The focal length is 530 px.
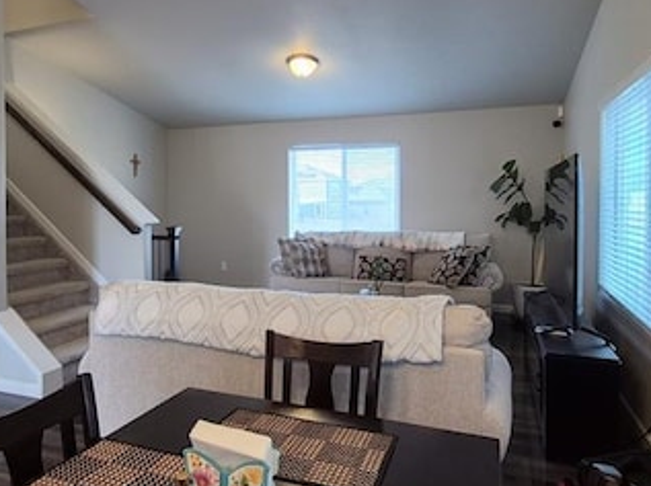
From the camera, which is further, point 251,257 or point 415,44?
point 251,257

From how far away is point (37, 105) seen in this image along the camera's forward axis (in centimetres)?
506

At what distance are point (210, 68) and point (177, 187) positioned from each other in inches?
105

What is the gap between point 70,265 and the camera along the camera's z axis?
4.77 m

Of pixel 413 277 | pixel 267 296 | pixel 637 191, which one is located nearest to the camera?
pixel 267 296

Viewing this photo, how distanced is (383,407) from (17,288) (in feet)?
11.4

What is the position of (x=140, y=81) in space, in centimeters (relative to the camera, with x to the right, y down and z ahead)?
(-210, -183, 565)

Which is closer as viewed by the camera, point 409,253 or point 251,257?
point 409,253

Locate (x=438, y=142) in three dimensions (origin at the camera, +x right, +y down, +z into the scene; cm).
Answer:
(137, -128, 664)

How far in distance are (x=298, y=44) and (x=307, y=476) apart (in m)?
4.20

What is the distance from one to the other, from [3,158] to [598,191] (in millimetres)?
4211

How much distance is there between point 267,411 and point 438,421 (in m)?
0.86

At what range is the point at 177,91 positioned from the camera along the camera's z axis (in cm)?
593

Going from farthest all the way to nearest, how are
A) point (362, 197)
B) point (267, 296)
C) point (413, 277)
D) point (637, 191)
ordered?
point (362, 197) → point (413, 277) → point (637, 191) → point (267, 296)

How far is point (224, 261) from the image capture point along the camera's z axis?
7.43 metres

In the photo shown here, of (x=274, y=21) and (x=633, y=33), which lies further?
(x=274, y=21)

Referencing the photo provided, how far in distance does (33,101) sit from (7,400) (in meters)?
3.16

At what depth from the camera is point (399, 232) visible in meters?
6.40

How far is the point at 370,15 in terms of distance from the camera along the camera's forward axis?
4.12 metres

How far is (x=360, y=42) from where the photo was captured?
4598mm

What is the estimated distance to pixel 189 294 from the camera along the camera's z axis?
2.32 meters

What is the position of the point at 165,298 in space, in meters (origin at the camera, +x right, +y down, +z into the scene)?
(-0.73, 0.24, 2.33)

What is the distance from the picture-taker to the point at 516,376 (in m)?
4.06
